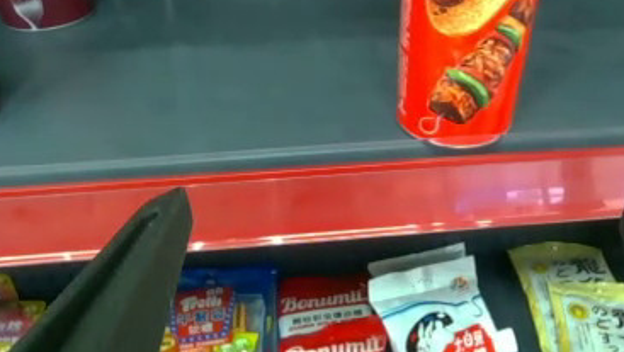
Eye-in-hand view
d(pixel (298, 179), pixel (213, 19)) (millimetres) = 215
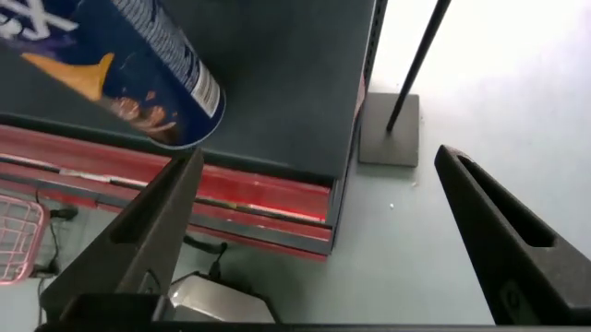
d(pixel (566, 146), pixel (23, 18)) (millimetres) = 1562
